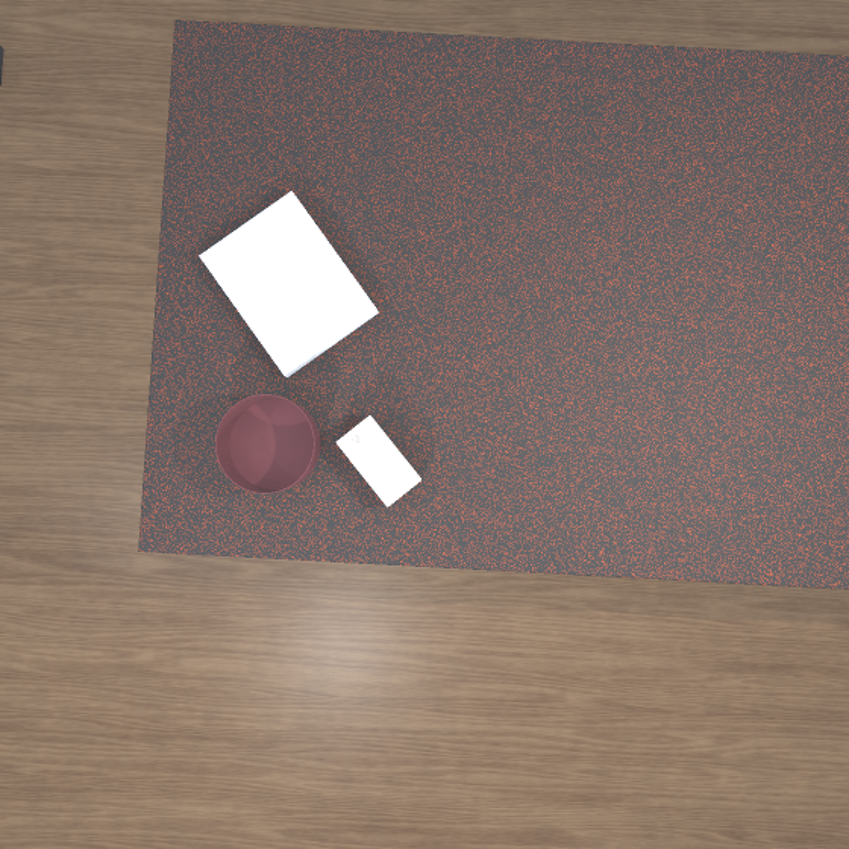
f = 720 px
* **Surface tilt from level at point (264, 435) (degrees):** 0°
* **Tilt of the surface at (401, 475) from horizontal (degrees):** 0°
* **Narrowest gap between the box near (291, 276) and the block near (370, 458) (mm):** 134 mm
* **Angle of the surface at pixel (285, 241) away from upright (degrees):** 90°
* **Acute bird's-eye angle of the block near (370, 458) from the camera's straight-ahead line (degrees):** 43°
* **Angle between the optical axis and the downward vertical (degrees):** 2°
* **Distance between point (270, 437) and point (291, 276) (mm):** 265 mm
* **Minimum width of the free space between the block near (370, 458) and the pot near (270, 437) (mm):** 29 mm
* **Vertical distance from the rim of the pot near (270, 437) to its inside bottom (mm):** 73 mm
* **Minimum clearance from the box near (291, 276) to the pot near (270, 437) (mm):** 36 mm
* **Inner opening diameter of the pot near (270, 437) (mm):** 151 mm
